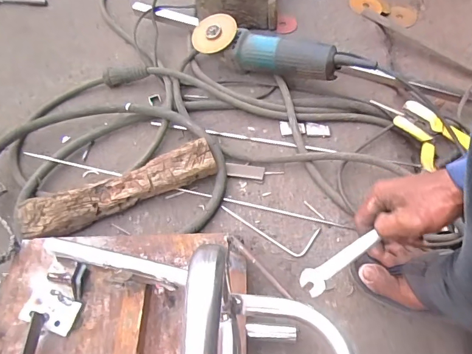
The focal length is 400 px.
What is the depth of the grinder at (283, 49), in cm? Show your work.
Edges: (205, 19), (376, 68)
Real span ≈ 32.0 cm
Span in the image = √((376 − 205)² + (68 − 19)²) = 178 px
Depth = focal length × real span / span in the image = 400 × 32.0 / 178 = 71.9 cm
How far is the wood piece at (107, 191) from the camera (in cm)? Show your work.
Edges: (19, 227), (214, 158)
Real span ≈ 30.8 cm
Span in the image = √((214 − 19)² + (227 − 158)²) = 207 px
Depth = focal length × real span / span in the image = 400 × 30.8 / 207 = 59.5 cm
